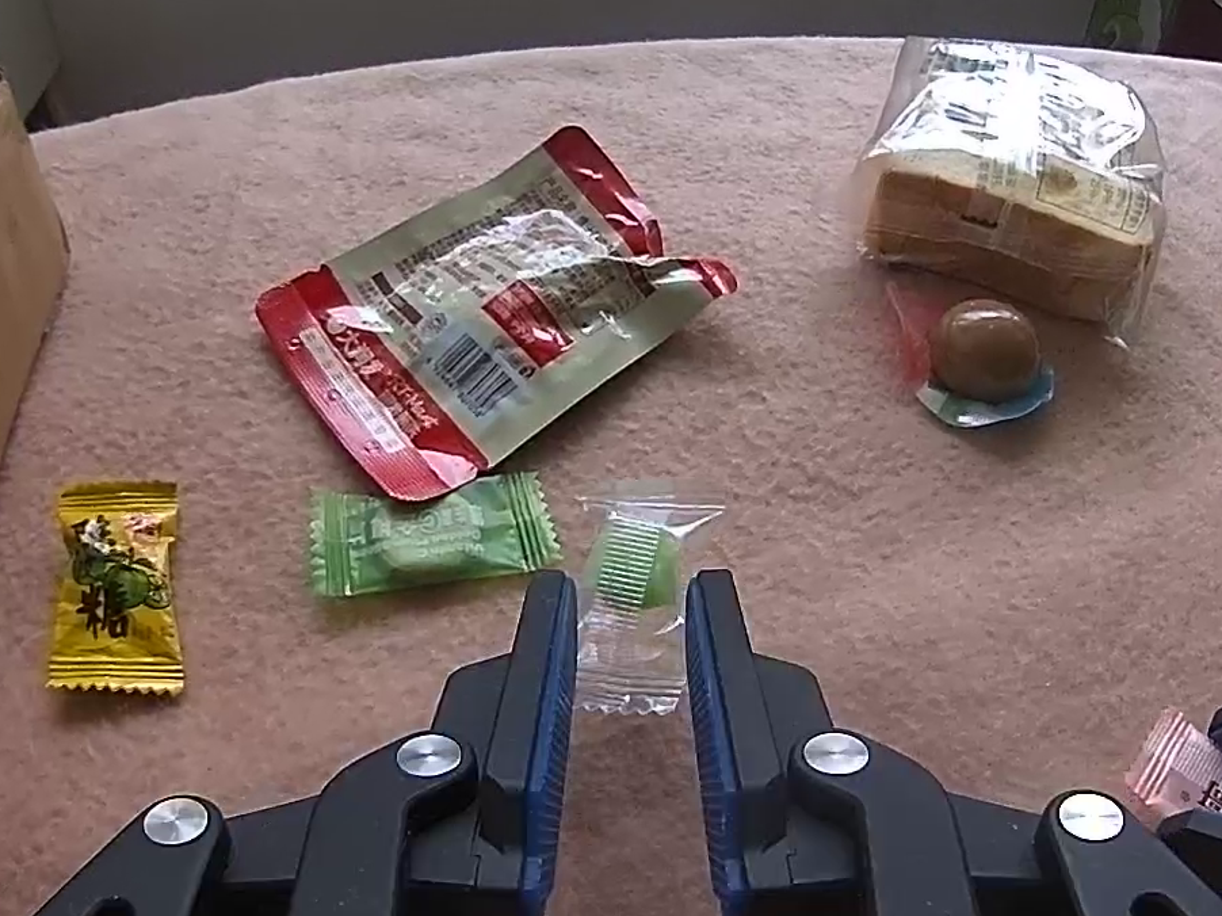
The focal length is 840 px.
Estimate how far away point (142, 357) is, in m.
0.19
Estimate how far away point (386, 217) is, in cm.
22.6
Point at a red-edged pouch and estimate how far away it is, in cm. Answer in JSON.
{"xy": [499, 328], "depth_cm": 18.2}
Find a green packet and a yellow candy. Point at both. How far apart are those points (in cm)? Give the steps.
Green packet: pixel (431, 552), depth ≈ 15.2 cm
Yellow candy: pixel (115, 586), depth ≈ 13.5 cm
Gap in the image plane ≈ 6.2 cm
Depth gap = 15.2 - 13.5 = 1.7 cm
Distance = sqrt(gap in the image plane^2 + depth gap^2) = sqrt(6.2^2 + 1.7^2) = 6.4 cm
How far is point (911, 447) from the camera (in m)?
0.18
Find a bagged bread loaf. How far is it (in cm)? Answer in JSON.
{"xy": [1020, 186], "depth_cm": 19.2}
